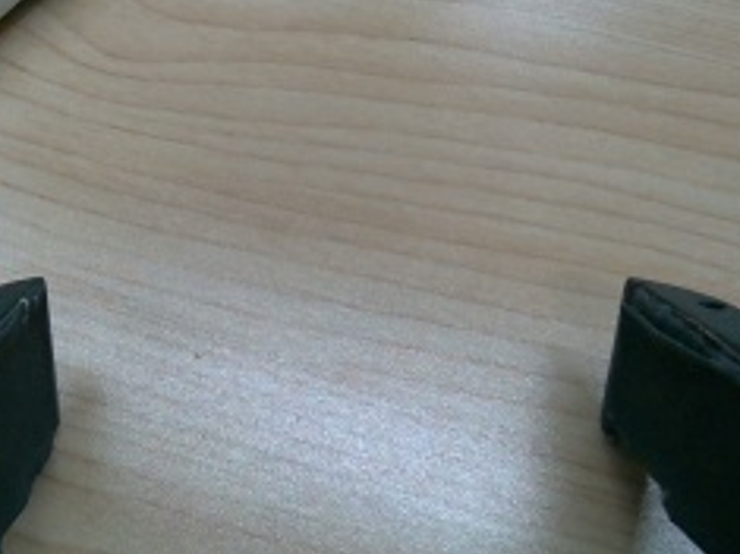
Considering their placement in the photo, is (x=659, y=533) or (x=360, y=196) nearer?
(x=659, y=533)

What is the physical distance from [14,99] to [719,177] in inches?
5.24

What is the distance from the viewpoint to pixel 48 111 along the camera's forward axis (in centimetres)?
12.4

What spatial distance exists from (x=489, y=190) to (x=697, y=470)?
0.062 metres

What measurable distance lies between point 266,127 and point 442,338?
0.169 ft

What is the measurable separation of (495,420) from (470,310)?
0.018 m

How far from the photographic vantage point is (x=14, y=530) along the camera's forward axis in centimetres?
8.9

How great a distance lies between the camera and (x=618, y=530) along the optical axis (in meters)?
0.102

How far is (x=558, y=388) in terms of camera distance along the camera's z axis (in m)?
0.111

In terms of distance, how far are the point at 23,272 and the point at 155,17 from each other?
63mm

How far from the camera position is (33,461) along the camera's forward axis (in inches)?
3.03

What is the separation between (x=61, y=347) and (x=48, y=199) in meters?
0.029

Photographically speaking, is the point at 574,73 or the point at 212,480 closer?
the point at 212,480

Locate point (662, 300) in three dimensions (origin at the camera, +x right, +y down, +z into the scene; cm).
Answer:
(3.4, 0.3, 8.7)

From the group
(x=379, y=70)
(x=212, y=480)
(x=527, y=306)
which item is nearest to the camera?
(x=212, y=480)

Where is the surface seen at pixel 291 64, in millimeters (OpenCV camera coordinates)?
(-16, -43, 136)

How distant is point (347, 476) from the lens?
10.0cm

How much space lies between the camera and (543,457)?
0.105 meters

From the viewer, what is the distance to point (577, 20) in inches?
5.93

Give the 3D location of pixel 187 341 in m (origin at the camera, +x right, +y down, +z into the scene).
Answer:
(-0.029, 0.010, 0.106)

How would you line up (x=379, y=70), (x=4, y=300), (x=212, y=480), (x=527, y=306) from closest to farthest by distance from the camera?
(x=4, y=300) → (x=212, y=480) → (x=527, y=306) → (x=379, y=70)

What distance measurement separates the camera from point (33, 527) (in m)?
0.090

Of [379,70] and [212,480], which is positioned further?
[379,70]
